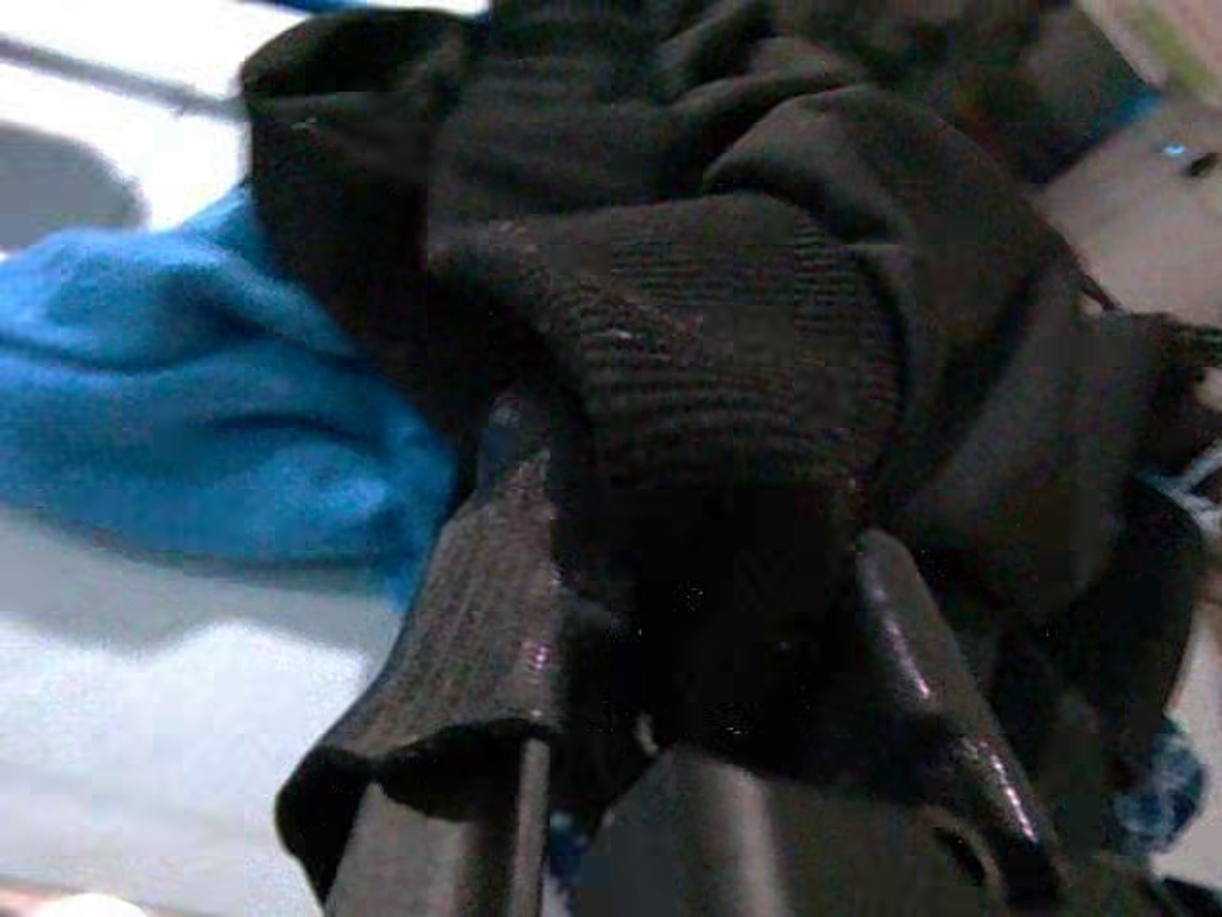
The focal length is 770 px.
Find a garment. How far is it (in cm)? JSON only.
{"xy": [193, 411], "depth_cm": 15.0}
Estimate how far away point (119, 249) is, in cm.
14.5
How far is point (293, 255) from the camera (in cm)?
16.0
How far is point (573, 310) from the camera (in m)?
0.06
